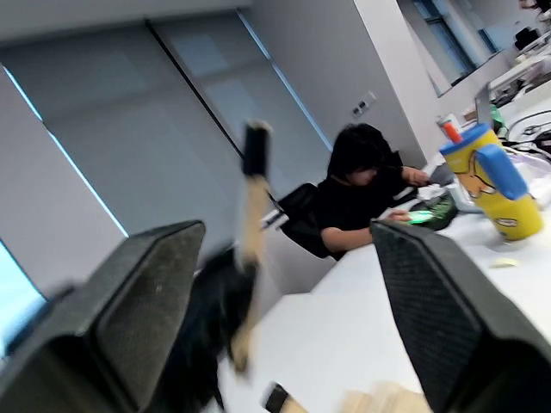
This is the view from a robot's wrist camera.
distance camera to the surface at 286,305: 35.1 inches
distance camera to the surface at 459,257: 2.5 inches
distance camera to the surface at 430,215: 30.7 inches
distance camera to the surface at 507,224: 18.2 inches
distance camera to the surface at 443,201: 32.4 inches
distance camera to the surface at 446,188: 35.7 inches
